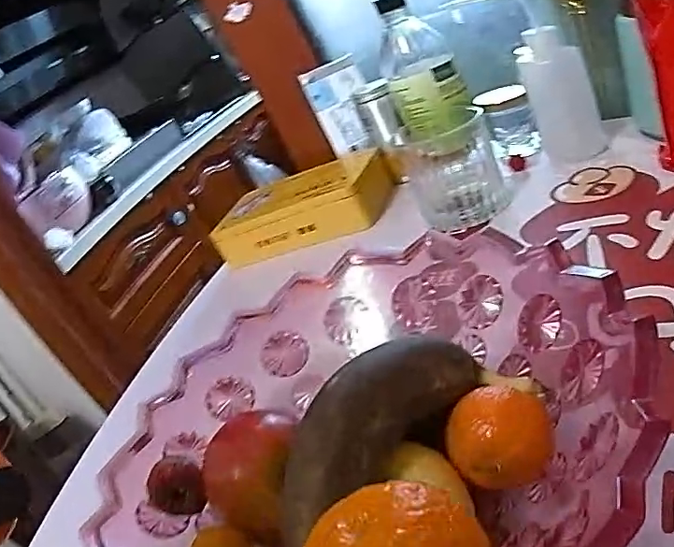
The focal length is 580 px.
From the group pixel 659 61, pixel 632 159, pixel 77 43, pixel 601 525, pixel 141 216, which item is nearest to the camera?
pixel 601 525

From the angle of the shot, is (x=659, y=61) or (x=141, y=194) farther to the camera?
(x=141, y=194)

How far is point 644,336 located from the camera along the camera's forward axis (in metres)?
0.19

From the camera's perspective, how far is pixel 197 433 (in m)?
0.32

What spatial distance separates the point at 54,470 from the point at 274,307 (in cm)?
123.9

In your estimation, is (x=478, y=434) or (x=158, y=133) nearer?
(x=478, y=434)

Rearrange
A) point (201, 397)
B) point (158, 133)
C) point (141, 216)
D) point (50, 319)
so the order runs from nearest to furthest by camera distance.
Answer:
point (201, 397) → point (50, 319) → point (141, 216) → point (158, 133)

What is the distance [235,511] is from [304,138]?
1.806ft

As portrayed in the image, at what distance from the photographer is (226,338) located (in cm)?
35.1

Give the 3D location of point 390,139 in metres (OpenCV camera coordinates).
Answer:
(0.054, -0.146, 0.605)

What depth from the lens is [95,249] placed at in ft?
4.44

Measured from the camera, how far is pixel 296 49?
658 mm

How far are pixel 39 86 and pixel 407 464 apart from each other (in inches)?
84.04

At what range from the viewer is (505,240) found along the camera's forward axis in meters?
0.29

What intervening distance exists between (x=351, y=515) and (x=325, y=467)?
77mm

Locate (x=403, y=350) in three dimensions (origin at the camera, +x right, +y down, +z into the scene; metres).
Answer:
(0.026, 0.030, 0.222)

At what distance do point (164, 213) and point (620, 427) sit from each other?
1.55 metres

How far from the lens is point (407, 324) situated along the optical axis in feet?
1.07

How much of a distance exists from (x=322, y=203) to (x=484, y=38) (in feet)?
0.87

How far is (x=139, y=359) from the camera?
52.71 inches

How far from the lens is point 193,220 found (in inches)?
66.23

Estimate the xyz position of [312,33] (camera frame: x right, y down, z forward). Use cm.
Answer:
(-3.5, -30.0, 66.4)

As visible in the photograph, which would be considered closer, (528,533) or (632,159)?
(528,533)
